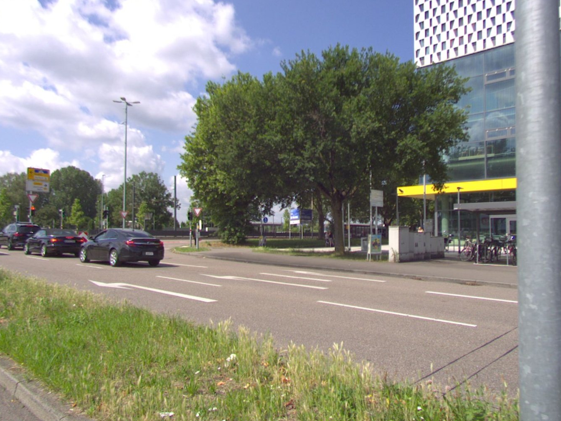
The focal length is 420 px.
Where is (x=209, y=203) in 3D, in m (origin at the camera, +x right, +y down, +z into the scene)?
(-6.99, -0.66, 41.84)

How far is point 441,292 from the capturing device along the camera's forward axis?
34.1ft

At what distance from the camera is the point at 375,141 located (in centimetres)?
1781

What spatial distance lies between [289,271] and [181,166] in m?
27.9

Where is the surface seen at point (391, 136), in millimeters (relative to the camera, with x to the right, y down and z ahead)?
(5163, -3320, 19182)

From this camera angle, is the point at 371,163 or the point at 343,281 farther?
the point at 371,163

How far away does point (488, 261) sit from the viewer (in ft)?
67.0

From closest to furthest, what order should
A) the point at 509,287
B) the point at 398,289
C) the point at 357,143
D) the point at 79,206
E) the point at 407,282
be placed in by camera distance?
1. the point at 398,289
2. the point at 509,287
3. the point at 407,282
4. the point at 357,143
5. the point at 79,206

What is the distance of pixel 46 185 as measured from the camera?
3566 centimetres

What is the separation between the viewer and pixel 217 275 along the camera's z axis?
1392cm

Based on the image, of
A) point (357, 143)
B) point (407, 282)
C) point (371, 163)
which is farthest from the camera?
point (371, 163)

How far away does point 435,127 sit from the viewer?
731 inches

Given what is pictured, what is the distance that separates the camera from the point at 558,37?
1.69 meters

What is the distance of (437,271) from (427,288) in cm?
487

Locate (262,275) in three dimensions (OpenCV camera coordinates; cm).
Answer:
(-62, 216, 1428)

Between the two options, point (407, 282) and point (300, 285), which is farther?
point (407, 282)

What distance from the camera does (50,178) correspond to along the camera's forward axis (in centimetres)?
3602

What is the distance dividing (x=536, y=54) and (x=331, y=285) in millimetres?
10285

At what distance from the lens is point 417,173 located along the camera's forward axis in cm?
1923

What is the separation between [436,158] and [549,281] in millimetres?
8326

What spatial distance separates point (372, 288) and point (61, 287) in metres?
7.66

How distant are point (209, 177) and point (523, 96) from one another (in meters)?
39.9
